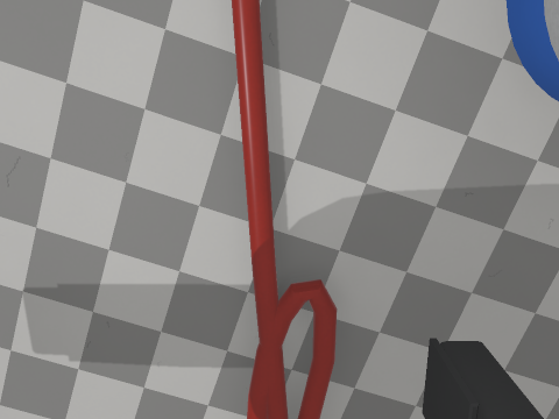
please estimate depth for pixel (65,250)
(in centimetres) Answer: 11.8
Estimate depth: pixel (103,9). (in centimetres) Answer: 10.2
Depth to pixel (257,300), please. (in centimetres) Answer: 11.6
how far away is pixel (28,149) from the camera in this shot
(in centimetres) Answer: 11.1
Can you tell how far pixel (476,180) is from the camera in centimetres? Answer: 11.3
What distance is pixel (65,33) from the camera at in centimetres? Answer: 10.4
